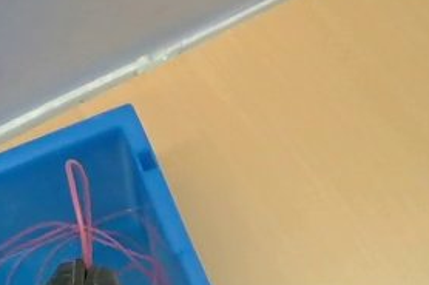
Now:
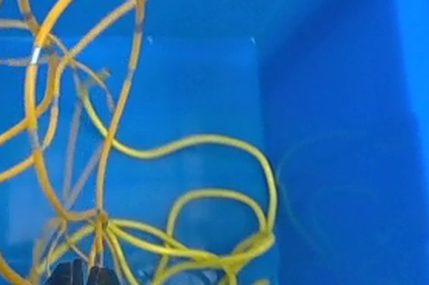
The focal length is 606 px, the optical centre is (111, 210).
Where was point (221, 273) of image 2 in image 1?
out of view
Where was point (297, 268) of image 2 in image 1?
out of view
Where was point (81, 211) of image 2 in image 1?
out of view
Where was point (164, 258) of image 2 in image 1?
out of view
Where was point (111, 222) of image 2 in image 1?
out of view
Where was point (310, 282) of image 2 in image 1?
out of view
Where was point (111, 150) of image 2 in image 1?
out of view
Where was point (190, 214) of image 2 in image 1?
out of view
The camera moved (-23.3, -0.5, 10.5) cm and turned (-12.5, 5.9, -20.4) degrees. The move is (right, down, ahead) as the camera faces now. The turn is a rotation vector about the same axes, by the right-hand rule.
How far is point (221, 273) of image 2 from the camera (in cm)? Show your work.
In image 1: out of view, so can't triangulate
Depth by eye ≈ 26.6 cm
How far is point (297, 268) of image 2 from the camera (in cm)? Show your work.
In image 1: out of view, so can't triangulate
Depth by eye ≈ 25.5 cm
